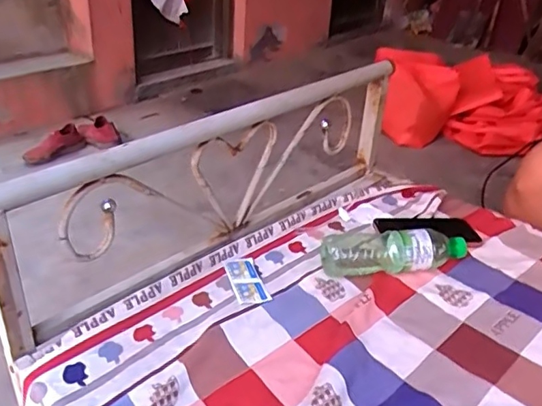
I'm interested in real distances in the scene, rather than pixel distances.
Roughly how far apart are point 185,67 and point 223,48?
1.367 feet

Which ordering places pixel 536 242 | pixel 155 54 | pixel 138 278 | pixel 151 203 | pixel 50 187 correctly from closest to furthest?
pixel 50 187
pixel 138 278
pixel 536 242
pixel 151 203
pixel 155 54

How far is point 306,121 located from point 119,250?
28.84 inches

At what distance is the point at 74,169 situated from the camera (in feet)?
2.000

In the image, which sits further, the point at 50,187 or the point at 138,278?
the point at 138,278

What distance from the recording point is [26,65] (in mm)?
1737

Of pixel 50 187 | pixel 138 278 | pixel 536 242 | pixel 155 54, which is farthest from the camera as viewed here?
pixel 155 54

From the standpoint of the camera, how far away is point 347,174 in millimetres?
1058

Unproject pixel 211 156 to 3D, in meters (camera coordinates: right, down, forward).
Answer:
(-0.187, -0.145, 1.667)

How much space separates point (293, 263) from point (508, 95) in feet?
5.157

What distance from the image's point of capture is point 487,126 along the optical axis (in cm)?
208.3

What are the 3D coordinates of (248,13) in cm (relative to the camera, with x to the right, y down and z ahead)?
(-11.9, -99.1, 281.4)

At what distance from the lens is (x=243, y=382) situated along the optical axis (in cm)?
62.6

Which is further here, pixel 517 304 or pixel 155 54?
pixel 155 54

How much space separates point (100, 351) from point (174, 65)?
1.849 metres

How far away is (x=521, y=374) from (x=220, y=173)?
3.904 feet

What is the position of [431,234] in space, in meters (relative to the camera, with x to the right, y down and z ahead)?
(0.236, 0.047, 0.806)

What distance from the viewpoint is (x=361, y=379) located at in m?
0.627

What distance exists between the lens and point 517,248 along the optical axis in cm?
88.3

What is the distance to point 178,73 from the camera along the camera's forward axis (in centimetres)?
229.7

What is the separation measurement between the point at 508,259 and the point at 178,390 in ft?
1.807

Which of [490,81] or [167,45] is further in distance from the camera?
[167,45]

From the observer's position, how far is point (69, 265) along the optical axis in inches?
51.07
